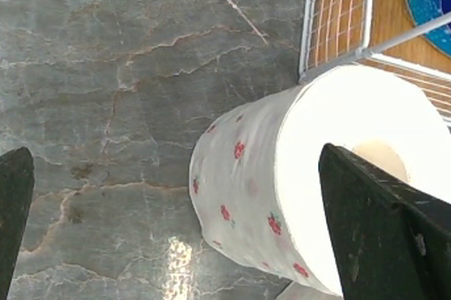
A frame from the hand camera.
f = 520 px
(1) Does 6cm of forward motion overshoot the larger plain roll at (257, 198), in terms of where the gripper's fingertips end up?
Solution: yes
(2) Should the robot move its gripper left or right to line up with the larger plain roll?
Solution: right
